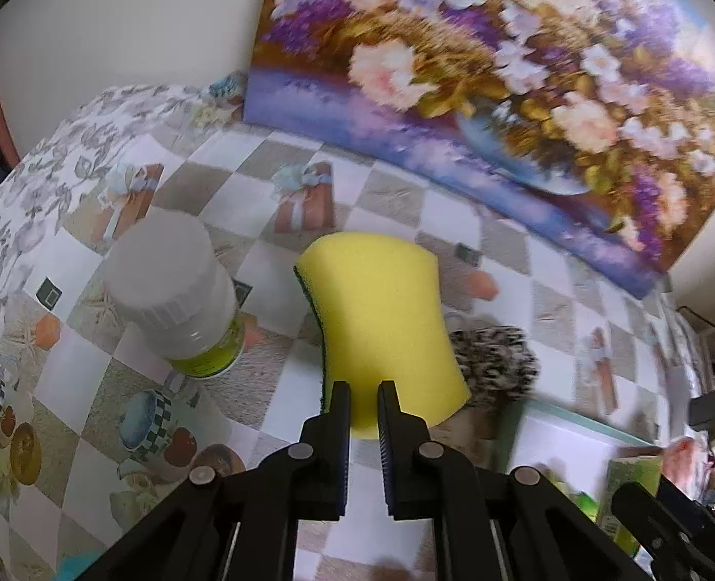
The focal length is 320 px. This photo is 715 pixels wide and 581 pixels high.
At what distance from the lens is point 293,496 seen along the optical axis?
0.194ft

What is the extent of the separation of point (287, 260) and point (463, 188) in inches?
8.05

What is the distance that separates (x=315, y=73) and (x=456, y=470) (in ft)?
1.119

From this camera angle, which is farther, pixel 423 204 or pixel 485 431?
pixel 423 204

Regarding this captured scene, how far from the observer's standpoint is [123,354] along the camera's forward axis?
17.5 centimetres

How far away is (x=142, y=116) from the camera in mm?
308

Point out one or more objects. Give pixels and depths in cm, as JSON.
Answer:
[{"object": "bench", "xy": [402, 205], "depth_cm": 29.1}, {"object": "white-capped bottle", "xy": [172, 286], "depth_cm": 10.5}, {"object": "yellow sponge", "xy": [387, 317], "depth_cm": 13.1}]

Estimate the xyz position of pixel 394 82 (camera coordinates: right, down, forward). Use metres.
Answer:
(0.035, -0.204, 0.257)

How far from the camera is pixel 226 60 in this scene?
12.78 inches

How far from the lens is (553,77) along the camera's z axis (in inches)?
7.97

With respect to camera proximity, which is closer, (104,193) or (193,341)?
(193,341)

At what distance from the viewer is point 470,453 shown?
19.0 centimetres

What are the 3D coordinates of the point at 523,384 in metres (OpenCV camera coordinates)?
(0.117, 0.065, 0.191)

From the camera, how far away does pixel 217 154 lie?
0.285 meters

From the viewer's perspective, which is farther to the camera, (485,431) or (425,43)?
(425,43)

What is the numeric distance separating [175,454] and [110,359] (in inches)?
3.35

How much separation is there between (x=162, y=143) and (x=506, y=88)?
351 mm

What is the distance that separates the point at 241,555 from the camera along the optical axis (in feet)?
0.124
